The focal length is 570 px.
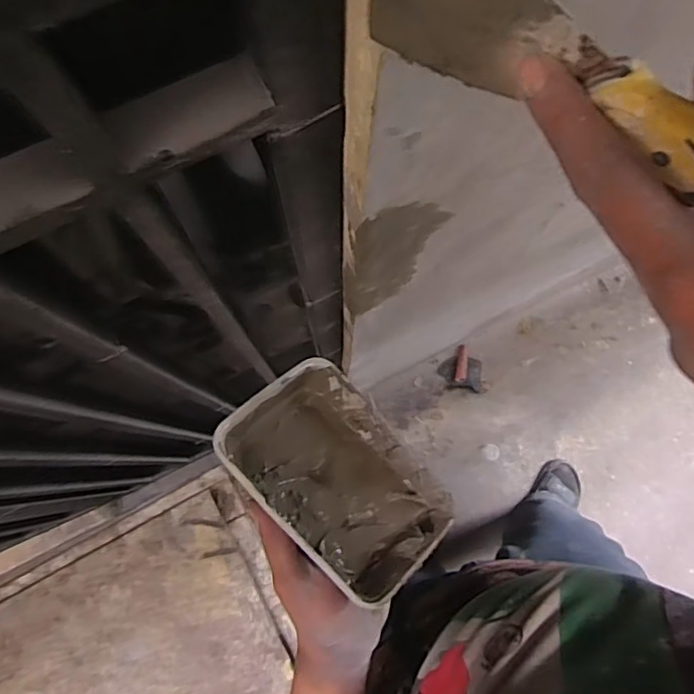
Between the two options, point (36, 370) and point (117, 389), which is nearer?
point (36, 370)

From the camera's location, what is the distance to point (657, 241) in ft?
0.571

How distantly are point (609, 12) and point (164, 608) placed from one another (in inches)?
29.84

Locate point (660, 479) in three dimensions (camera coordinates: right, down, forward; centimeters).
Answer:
(89.6, 37.8, 163.6)

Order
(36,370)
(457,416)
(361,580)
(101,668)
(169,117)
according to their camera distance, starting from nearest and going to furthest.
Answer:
(169,117) → (361,580) → (36,370) → (101,668) → (457,416)

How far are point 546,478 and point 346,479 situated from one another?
121.7 centimetres

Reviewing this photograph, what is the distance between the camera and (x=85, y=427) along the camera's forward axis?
77.5 centimetres

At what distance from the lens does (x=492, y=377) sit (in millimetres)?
1650

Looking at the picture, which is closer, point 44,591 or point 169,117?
point 169,117

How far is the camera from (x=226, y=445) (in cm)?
43.6

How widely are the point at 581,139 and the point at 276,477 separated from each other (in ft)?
1.115

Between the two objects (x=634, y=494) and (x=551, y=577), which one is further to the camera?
(x=634, y=494)

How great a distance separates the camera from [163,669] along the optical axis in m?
0.706

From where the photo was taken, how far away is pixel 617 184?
18.1 centimetres

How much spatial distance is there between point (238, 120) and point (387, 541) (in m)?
0.325

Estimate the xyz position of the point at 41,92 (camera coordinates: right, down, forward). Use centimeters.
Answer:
(-11.2, -9.3, 21.0)

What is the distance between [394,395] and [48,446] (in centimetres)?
99.7

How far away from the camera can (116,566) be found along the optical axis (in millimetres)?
726

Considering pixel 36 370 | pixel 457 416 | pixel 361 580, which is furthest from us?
pixel 457 416

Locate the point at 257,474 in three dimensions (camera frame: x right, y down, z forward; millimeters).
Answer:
(-70, 99, 446)

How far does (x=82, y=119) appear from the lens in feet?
0.764

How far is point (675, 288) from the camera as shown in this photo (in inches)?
6.81

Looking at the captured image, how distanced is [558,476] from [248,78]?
146.1 cm
